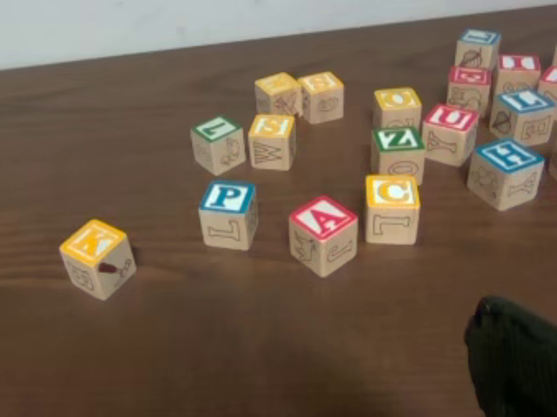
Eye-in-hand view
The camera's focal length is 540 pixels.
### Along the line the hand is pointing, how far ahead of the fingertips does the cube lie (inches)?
7.1

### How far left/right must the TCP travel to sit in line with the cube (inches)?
2.6 right

